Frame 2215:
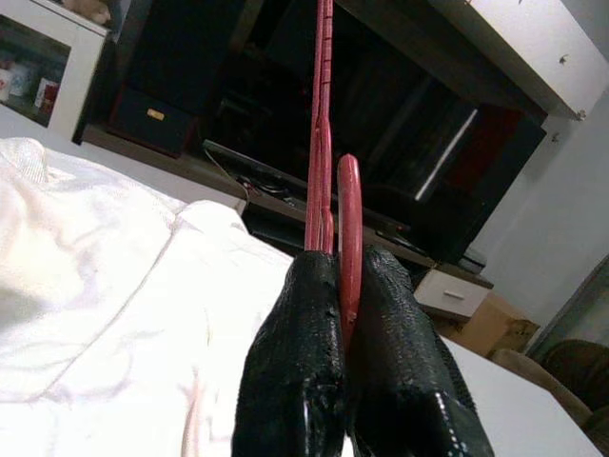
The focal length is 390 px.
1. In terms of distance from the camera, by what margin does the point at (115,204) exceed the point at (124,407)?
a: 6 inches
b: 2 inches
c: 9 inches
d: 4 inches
c
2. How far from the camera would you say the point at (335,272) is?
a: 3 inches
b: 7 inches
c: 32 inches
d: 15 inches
a
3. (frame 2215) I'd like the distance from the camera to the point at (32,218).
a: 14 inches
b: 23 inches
a
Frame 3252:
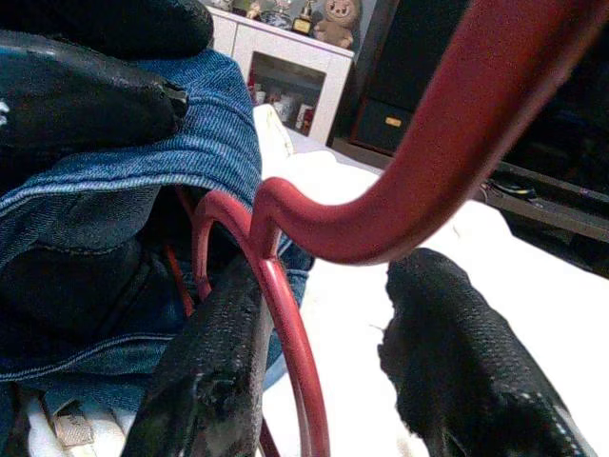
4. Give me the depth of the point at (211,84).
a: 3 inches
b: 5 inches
b
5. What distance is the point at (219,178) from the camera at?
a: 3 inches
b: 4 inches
b
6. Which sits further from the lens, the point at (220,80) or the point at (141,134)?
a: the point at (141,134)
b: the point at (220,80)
b
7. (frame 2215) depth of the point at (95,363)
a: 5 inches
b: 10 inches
b
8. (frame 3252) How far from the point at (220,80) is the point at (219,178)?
2 inches.
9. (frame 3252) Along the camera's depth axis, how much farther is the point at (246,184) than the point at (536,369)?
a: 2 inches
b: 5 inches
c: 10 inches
a
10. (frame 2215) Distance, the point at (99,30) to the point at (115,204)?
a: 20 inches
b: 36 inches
b
